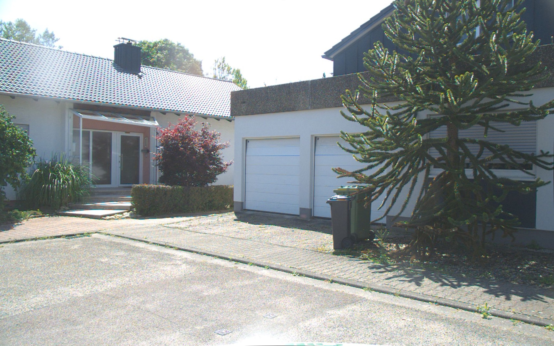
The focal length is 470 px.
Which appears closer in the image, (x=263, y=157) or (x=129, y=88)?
(x=263, y=157)

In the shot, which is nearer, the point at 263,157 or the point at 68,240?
the point at 68,240

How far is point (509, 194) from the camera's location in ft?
24.4

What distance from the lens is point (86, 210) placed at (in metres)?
14.5

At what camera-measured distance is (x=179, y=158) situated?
54.4 ft

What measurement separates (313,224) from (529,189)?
17.0 ft

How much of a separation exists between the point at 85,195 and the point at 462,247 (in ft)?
38.2

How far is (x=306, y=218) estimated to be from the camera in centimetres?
1259

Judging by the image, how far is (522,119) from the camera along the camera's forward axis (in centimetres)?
731

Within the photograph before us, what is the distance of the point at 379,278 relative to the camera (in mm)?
6509

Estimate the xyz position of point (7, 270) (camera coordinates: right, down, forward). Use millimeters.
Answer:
(-4101, 1427, 6975)

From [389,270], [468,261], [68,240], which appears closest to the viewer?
[389,270]

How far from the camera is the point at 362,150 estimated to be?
937 centimetres

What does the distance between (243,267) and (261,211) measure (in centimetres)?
664

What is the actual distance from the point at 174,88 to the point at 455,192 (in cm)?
1713

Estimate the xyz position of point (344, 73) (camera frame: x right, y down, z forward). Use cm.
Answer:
(185, -272, 1376)

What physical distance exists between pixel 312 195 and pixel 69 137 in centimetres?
919

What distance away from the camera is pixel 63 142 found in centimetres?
1638

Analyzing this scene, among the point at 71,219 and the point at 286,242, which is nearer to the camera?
the point at 286,242

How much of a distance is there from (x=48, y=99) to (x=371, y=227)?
38.1ft

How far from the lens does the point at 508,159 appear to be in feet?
26.5

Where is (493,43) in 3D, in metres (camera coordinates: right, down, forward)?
(3.49, -1.99, 7.66)

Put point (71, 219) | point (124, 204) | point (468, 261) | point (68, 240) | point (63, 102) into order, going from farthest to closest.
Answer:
point (63, 102) → point (124, 204) → point (71, 219) → point (68, 240) → point (468, 261)
